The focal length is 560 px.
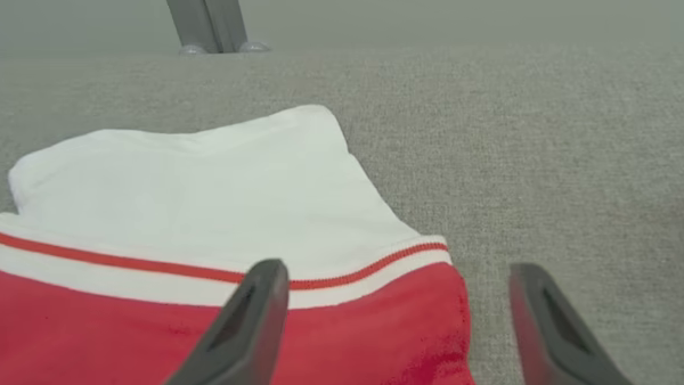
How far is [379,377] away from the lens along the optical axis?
14.5 centimetres

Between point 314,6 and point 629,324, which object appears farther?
point 314,6

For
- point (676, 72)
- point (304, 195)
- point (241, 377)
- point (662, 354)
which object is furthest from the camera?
point (676, 72)

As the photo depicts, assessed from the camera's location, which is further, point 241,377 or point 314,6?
point 314,6

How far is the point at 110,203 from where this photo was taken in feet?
0.698

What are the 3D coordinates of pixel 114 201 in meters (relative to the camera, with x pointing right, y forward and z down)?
(-0.084, 0.214, 0.003)

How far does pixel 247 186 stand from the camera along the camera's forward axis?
222 mm

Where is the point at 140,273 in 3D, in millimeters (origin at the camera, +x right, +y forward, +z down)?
(-65, 184, 26)

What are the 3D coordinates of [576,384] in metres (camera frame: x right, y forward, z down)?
(0.033, 0.075, 0.027)

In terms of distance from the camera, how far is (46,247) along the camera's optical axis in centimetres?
19.4

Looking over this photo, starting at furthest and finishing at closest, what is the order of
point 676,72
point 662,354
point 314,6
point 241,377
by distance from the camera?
point 314,6, point 676,72, point 662,354, point 241,377

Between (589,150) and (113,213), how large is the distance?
187 millimetres

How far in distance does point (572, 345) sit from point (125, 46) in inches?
25.94

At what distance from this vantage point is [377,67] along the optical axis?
0.305 m

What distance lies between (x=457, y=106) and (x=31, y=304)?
189mm

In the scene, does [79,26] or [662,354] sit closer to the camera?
[662,354]

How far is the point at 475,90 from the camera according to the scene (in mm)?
276

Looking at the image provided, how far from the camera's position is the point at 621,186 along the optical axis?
208 mm

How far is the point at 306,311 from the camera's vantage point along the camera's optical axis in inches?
6.56

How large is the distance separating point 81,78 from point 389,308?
9.99 inches

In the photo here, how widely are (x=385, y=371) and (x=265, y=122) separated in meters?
0.142

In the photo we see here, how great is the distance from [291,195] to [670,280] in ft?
0.442

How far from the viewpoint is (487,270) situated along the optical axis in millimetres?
181
